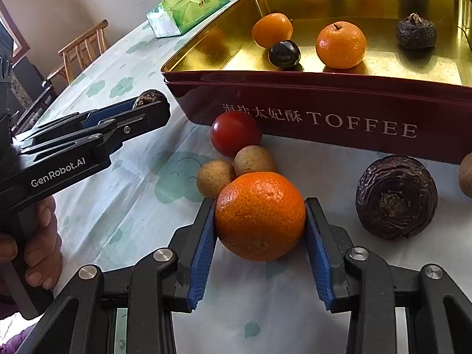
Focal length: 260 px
Input: Keeping the dark round fruit at (396, 194) where it is, which way must the red tomato at (235, 131) be moved to reach it, right or left?
1. left
2. right
Output: 2. right
Input: What horizontal direction, left or right, takes the big orange at (260, 213) to the dark round fruit at (396, 194) in this picture?
1. left
2. right
Output: 2. right
Input: With the smaller orange fruit at (272, 28) as the goal, is the required motion of the dark round fruit at (396, 194) to the left or to the right in the image?
1. right
2. left
Output: 2. left
Input: Would a robot that picked up the smaller orange fruit at (272, 28) and carried it to the red tomato at (235, 131) need to move it farther from the camera or closer to the camera?
1. farther
2. closer
Output: 2. closer
Input: The dark round fruit at (396, 194) is the target. Does the red tomato at (235, 131) need to go farther from the camera or closer to it to reach it? Choose one.
1. farther
2. closer
Output: 2. closer
